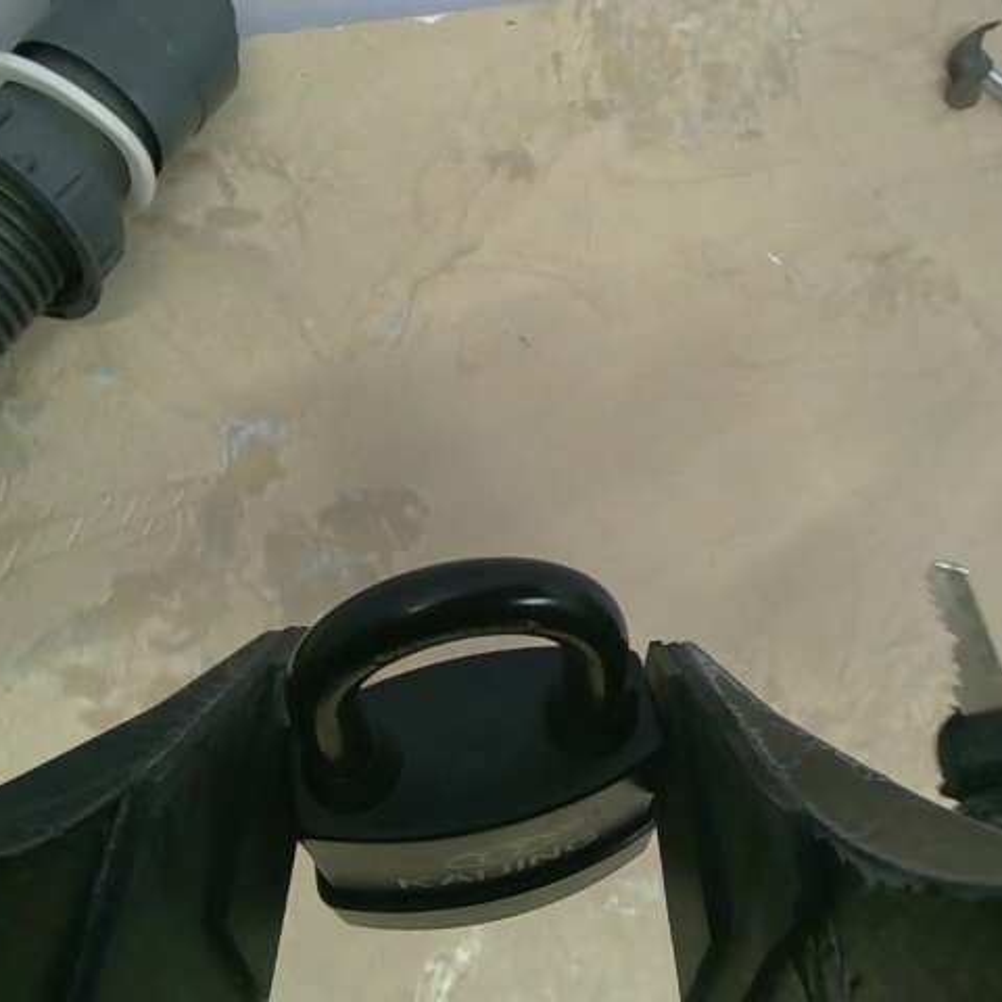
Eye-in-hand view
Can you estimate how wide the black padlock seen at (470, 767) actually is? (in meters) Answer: 0.048 meters
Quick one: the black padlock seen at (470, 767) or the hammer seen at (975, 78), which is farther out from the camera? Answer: the hammer
